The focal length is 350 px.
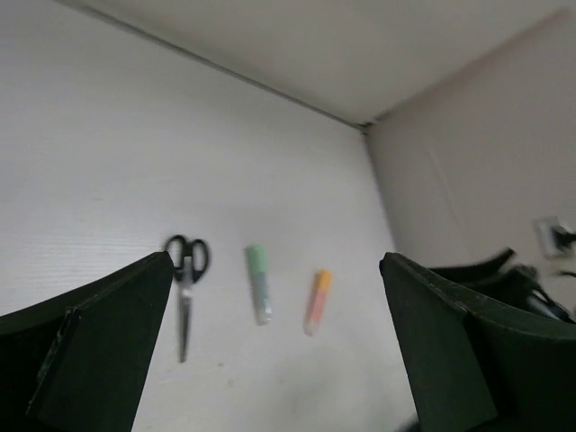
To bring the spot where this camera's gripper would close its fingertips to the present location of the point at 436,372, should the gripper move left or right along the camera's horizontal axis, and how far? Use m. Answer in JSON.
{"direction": "right", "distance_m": 0.047}

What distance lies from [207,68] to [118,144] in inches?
9.87

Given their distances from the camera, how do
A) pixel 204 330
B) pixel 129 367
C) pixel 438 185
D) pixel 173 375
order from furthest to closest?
pixel 438 185
pixel 204 330
pixel 173 375
pixel 129 367

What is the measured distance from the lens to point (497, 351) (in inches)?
2.72

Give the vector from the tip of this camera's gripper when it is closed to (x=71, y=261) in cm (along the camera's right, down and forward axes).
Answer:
(-22.5, 2.6, 21.9)

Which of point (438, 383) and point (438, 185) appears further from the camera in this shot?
point (438, 185)

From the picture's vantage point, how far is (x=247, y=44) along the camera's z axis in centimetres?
62.8

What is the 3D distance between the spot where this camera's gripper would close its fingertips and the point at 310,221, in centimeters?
53.4

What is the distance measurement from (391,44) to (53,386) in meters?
0.785

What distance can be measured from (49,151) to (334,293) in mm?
493

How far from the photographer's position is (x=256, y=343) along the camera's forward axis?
50.1 cm

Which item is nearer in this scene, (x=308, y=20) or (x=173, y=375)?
(x=173, y=375)

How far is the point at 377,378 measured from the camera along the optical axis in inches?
26.48

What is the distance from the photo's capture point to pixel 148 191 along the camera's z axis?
1.501 feet

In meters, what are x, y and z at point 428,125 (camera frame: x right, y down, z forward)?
(0.374, -0.259, 0.948)

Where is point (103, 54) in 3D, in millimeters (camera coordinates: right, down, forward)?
(-256, -228, 476)

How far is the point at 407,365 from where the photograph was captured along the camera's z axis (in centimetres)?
12.2

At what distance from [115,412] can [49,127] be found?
0.402 m

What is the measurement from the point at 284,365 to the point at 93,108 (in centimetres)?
43.9

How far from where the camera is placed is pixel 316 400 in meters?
0.545

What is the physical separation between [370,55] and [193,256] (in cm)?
54.9

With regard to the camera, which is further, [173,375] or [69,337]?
[173,375]

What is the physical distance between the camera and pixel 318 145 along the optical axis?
2.612 ft

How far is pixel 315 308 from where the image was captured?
599mm

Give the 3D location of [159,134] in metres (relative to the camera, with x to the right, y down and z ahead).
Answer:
(-0.186, -0.123, 0.499)

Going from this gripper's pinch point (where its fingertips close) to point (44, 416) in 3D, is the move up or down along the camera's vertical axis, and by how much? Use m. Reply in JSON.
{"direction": "down", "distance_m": 0.026}

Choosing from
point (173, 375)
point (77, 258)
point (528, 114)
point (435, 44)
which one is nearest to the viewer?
point (77, 258)
